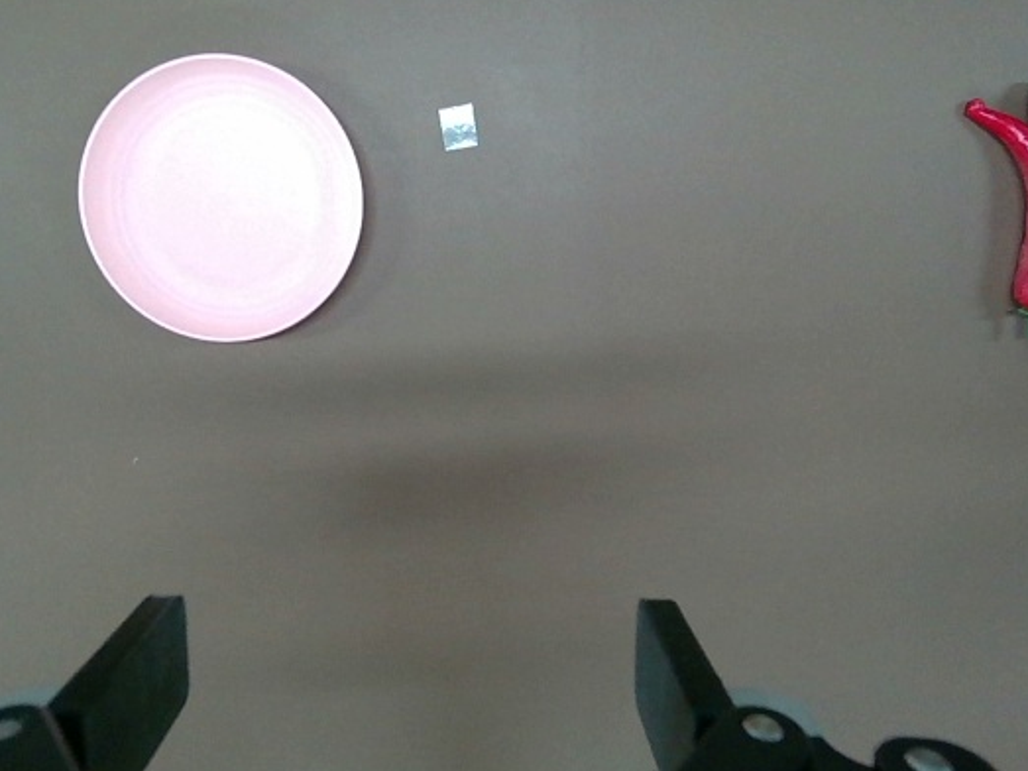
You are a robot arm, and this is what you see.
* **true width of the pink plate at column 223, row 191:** 195 mm
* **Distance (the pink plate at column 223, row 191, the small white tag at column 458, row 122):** 176 mm
